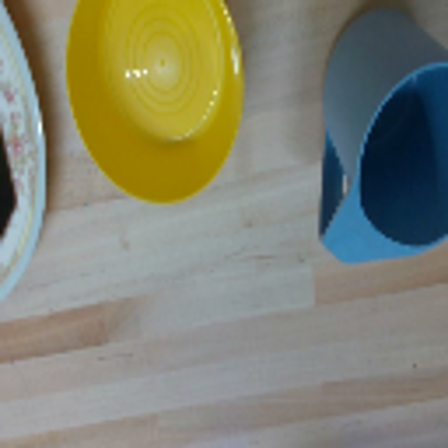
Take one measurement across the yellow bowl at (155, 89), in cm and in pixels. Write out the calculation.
Real size ~ 12.3 cm
Edge pixels: (71, 101), (239, 101)
Size in the image = 239 - 71 = 168 px
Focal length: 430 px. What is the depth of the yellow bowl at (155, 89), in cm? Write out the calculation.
Depth = focal length * real size / size in the image = 430 * 12.3 / 168 = 31.5 cm
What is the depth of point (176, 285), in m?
0.393
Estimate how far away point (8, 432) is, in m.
0.451
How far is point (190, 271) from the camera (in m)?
0.389
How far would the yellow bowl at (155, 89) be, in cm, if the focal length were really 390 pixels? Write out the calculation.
Depth = focal length * real size / size in the image = 390 * 12.3 / 168 = 28.6 cm
